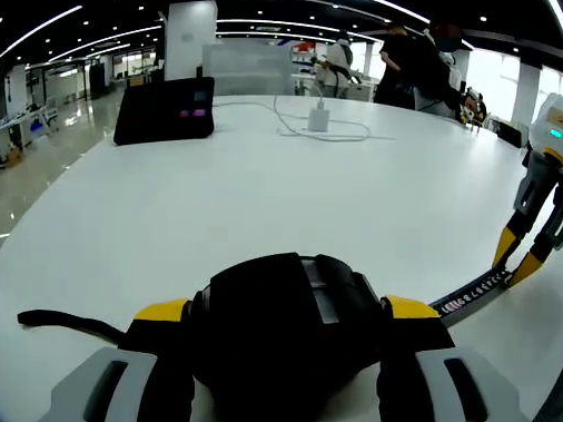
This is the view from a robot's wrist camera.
Which sits further from the lens, the case at pixel <283, 329> or the point at <91, 175>? Answer in a sentence.

The more distant is the point at <91, 175>.

From where this photo was taken, how far away is the point at <270, 252>? Use m. No need to be exact. Answer in a sentence.

It's roughly 0.2 m from the lens.

Using depth, how far is the point at <458, 235> from the case at pixel <283, 329>? Use m. No need to be exact. Tell me briefly.

Roughly 0.3 m.

